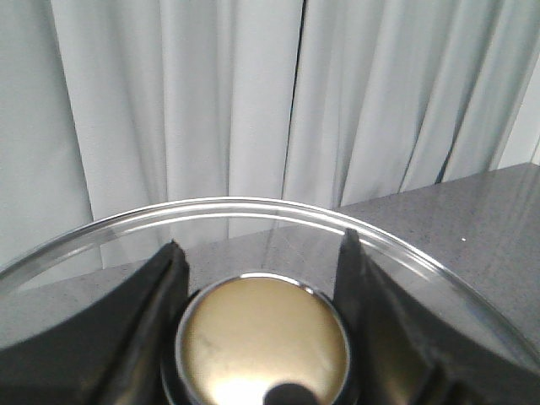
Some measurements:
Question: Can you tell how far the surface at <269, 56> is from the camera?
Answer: roughly 54 cm

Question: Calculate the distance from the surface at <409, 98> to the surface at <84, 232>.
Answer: roughly 62 cm

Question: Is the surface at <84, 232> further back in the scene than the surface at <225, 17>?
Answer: nope

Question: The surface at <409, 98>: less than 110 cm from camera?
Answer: yep

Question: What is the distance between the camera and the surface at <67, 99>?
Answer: roughly 46 cm

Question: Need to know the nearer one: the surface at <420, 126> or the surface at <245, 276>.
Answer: the surface at <245, 276>

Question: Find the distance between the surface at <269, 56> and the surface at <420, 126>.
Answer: roughly 34 cm

